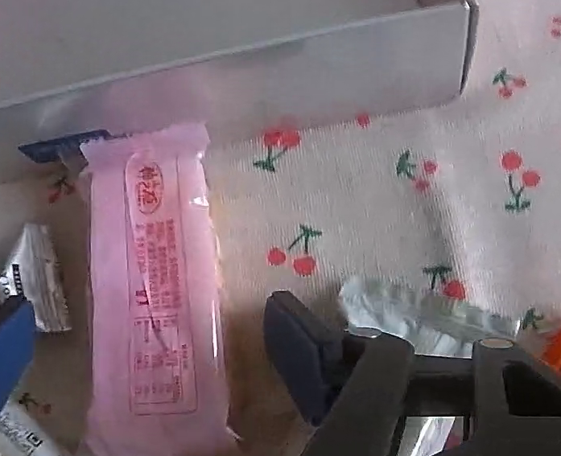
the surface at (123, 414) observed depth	0.14 meters.
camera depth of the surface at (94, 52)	0.21 meters.
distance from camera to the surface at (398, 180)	0.18 meters.
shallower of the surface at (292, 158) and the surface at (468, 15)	The surface at (468, 15).
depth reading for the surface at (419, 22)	0.14 meters.
